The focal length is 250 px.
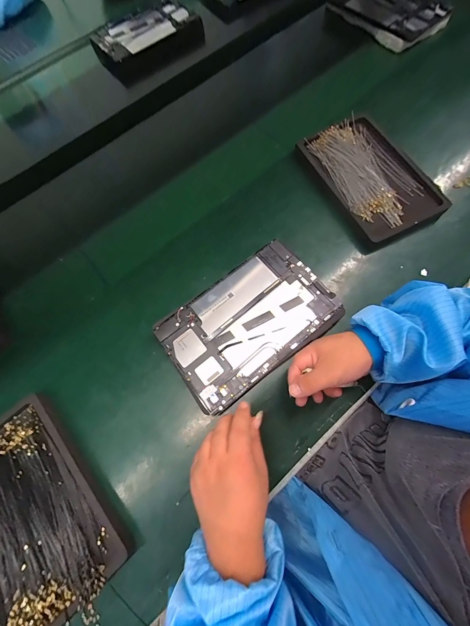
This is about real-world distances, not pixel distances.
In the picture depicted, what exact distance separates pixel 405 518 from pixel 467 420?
0.292 ft

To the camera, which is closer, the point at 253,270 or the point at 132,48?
the point at 253,270

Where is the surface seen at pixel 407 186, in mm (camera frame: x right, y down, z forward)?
(295, -217, 433)

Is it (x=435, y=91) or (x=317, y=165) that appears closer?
(x=317, y=165)

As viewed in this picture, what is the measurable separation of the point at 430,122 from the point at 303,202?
1.744 ft

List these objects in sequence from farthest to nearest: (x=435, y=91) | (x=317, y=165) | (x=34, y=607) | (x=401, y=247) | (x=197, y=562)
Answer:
(x=435, y=91)
(x=317, y=165)
(x=401, y=247)
(x=34, y=607)
(x=197, y=562)

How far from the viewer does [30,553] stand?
0.301m

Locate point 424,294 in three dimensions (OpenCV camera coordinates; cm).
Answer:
(20.4, -2.0, 27.2)

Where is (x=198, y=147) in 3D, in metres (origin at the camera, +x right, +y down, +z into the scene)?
(-0.086, -0.383, 0.588)

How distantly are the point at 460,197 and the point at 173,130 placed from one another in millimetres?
588

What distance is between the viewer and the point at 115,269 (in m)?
0.450

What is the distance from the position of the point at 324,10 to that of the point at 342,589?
3.599 feet

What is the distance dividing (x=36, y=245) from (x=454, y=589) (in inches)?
40.76

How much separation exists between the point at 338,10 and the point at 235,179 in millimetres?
523

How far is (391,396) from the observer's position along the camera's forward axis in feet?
0.991

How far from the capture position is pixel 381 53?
0.627 m

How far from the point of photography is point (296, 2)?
0.711 meters

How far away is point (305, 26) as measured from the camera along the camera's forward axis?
747 mm

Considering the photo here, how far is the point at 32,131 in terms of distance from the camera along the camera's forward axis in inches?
36.24

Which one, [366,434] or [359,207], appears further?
[359,207]

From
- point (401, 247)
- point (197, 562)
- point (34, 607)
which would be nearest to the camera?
point (197, 562)

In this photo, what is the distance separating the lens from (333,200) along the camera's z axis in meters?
0.435

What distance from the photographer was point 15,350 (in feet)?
1.313
